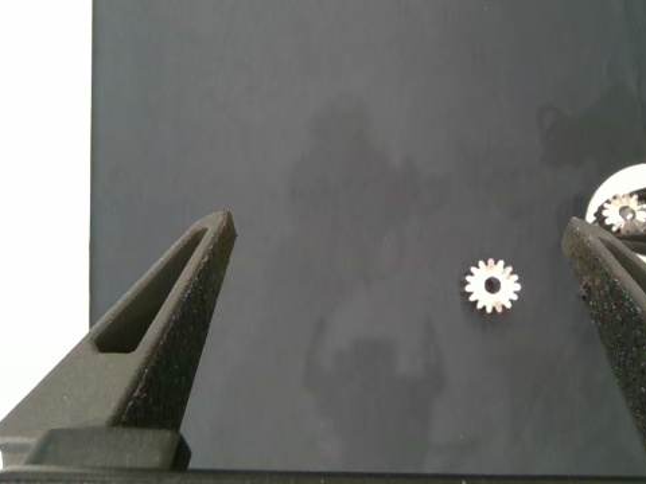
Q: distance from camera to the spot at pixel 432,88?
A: Its depth is about 46.9 centimetres.
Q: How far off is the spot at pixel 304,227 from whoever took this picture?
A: Approximately 45.5 centimetres.
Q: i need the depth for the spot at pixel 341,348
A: I'd say 43.0 centimetres.
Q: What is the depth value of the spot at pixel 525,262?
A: Approximately 42.4 centimetres.
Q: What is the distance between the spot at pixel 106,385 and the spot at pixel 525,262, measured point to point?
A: They're about 42.5 centimetres apart.
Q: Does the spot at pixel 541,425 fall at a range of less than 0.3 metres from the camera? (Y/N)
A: N
